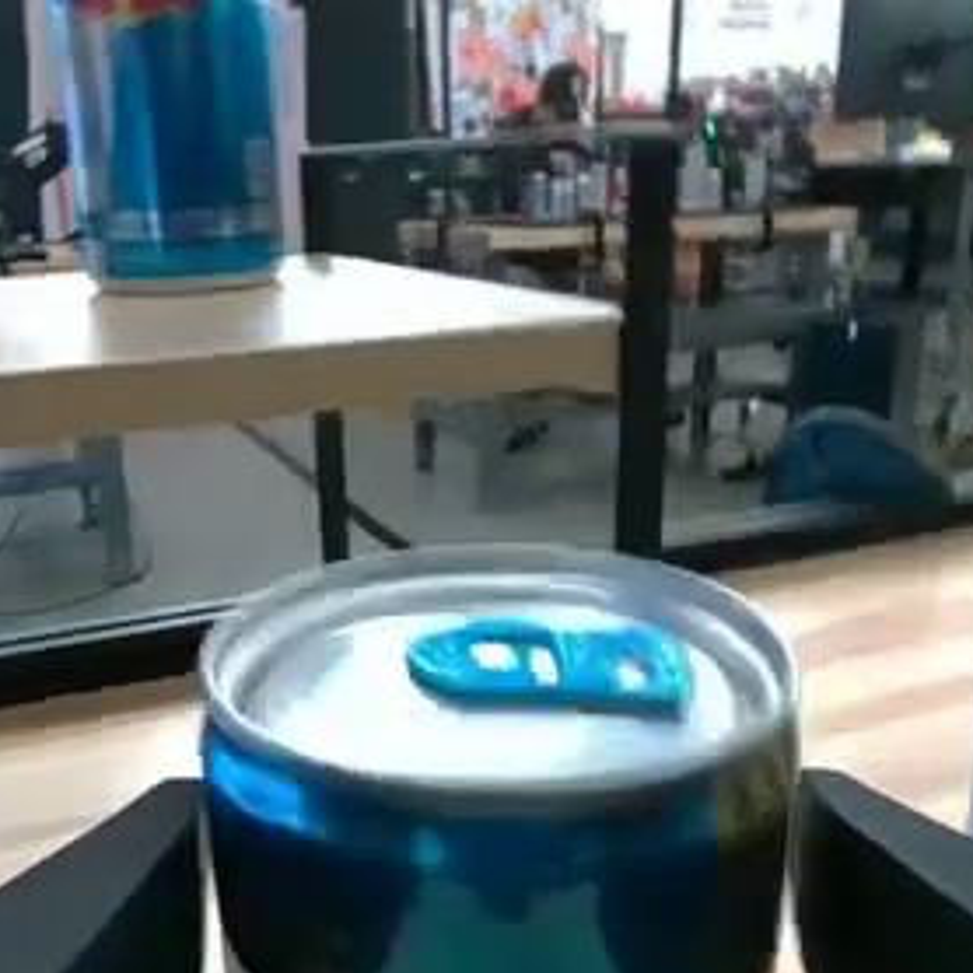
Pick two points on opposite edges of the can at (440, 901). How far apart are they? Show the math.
True size ≈ 4.6 cm
Endpoints: (218, 901), (782, 901)
Apparent size = 782 - 218 = 564 px
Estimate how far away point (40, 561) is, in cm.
333.2
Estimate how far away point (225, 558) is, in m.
3.24
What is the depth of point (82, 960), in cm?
7.2
